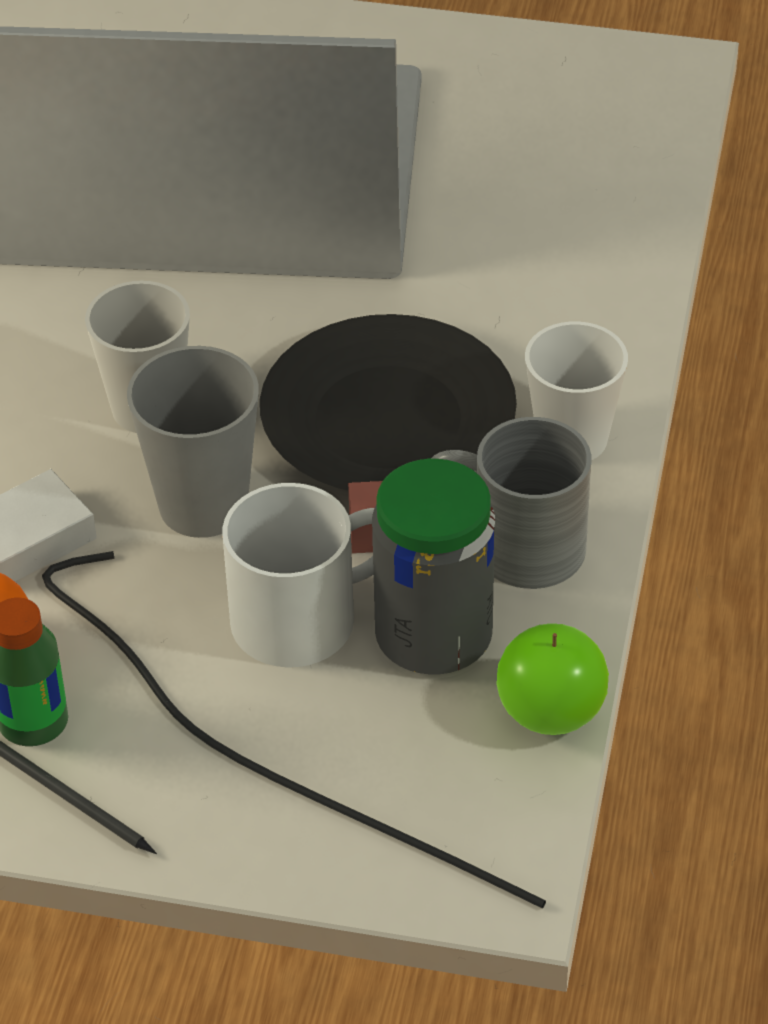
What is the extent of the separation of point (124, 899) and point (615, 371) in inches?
19.37

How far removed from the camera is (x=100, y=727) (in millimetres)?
1677

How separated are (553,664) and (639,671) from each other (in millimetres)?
1215

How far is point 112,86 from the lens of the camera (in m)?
1.822

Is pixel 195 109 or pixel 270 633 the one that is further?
pixel 195 109

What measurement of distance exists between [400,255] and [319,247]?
58 mm

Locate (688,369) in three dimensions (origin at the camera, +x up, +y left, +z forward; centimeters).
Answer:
(16.5, -35.3, 313.6)

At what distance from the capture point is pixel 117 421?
185.6 centimetres

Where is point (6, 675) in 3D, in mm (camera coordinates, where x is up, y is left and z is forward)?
(-98, 226, 1619)

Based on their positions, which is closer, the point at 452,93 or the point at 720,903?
the point at 452,93

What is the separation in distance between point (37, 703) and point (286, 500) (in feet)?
0.670

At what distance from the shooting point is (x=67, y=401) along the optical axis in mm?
1874

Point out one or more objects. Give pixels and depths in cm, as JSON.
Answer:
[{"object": "laptop", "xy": [205, 152], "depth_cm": 186.5}, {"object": "mug", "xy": [534, 523], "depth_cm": 170.4}]

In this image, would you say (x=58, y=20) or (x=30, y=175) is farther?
(x=58, y=20)

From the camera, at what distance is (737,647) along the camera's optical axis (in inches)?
112.12

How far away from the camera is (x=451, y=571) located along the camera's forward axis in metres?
1.626

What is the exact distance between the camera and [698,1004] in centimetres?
254.9

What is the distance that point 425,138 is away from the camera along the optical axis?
2064 mm
